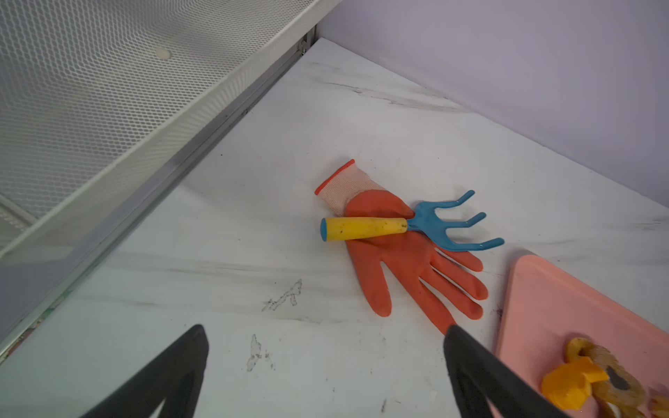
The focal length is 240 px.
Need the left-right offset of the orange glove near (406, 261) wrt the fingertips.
Something like 86 millimeters right.

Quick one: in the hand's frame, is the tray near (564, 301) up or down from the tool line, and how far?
Go 136 millimeters down.

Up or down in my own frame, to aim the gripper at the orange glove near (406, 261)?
Move the gripper down.

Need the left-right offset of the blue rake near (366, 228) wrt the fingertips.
Something like 42 millimeters right.

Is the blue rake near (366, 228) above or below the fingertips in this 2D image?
The blue rake near (366, 228) appears above the fingertips in the 2D image.

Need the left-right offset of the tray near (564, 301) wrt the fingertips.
Something like 286 millimeters right.

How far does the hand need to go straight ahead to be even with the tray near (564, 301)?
I'd say 142 millimeters.

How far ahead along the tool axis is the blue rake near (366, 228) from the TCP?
Something like 162 millimeters.

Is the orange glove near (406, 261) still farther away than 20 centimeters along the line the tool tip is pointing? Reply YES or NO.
NO

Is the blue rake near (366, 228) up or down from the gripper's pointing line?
It's down in the gripper's frame.

